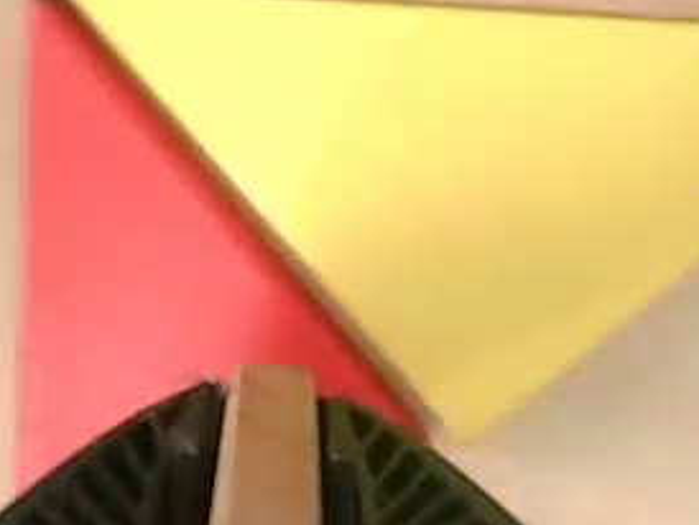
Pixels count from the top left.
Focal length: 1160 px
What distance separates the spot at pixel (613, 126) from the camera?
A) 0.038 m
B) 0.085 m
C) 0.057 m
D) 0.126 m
D
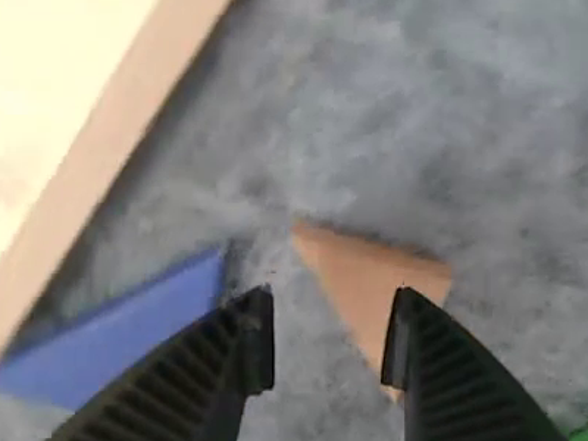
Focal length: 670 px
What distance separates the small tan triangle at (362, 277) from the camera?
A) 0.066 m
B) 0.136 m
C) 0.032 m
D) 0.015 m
B
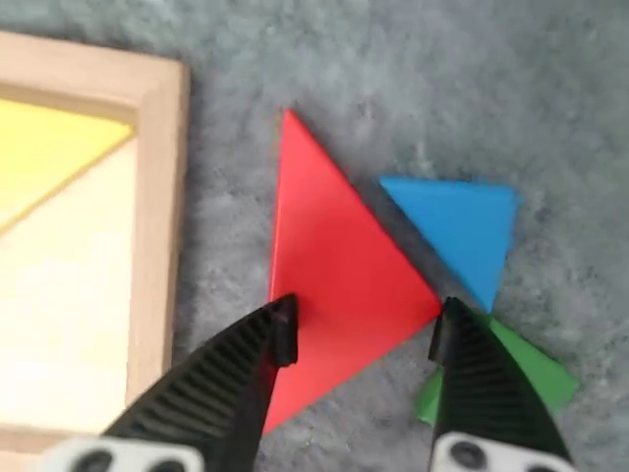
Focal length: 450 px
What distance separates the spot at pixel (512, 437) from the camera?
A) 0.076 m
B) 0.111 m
A
